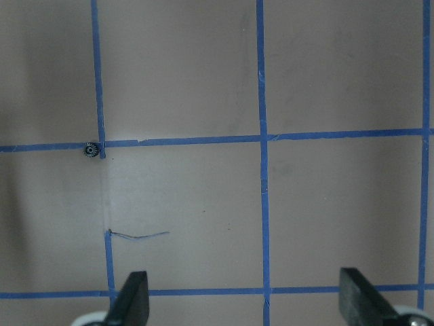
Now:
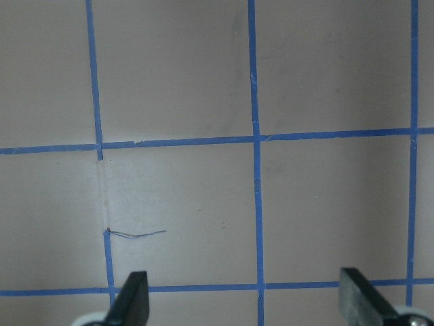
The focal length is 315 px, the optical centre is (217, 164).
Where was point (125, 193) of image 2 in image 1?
[127, 193]
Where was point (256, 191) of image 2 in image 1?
[263, 192]
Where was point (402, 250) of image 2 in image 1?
[413, 254]
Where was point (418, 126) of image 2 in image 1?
[430, 127]
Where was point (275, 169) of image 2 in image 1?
[283, 169]
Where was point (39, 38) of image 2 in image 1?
[42, 33]
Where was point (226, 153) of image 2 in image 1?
[232, 152]
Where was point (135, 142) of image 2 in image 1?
[139, 141]
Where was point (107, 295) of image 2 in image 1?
[107, 298]
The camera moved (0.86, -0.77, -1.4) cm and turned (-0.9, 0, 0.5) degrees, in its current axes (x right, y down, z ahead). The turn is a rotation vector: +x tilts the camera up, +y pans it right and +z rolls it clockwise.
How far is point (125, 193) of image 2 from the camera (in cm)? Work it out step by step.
In image 1: (127, 193)
Lens distortion: small
Without the rotation = (127, 193) rotated by (0.9, 0, -0.5) degrees = (127, 189)
Parallax in y = 189 - 193 = -4 px, too small to triangulate
Estimated depth ≈ 50.0 cm
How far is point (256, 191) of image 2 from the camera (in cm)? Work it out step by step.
In image 1: (263, 192)
Lens distortion: small
Without the rotation = (263, 192) rotated by (0.9, 0, -0.5) degrees = (263, 187)
Parallax in x = 263 - 256 = 7 px, too small to triangulate
Estimated depth ≈ 49.3 cm
